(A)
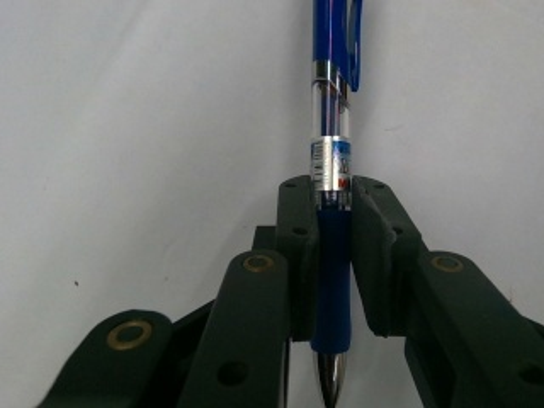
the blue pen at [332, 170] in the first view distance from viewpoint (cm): 10.0
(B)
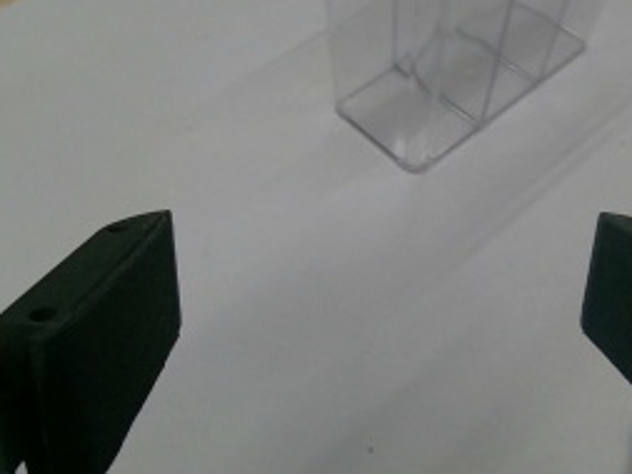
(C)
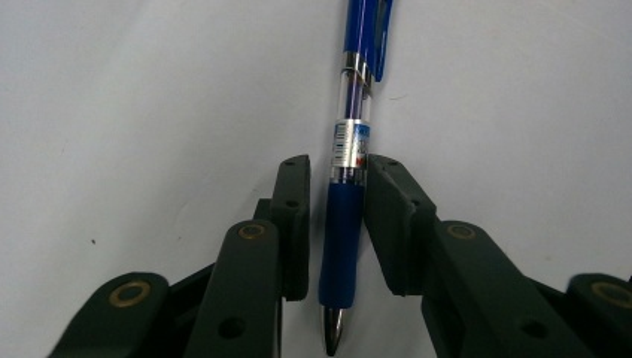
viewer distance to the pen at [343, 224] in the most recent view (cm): 9.6
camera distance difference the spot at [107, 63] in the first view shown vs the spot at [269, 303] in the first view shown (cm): 6.1
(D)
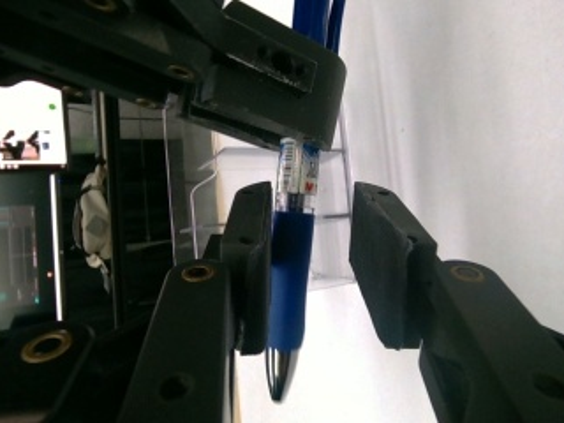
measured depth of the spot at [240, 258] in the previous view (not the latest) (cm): 6.3
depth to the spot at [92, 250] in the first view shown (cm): 12.1
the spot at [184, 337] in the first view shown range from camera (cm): 6.7
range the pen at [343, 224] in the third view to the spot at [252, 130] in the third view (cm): 4.8
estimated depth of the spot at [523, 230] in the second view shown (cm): 21.7
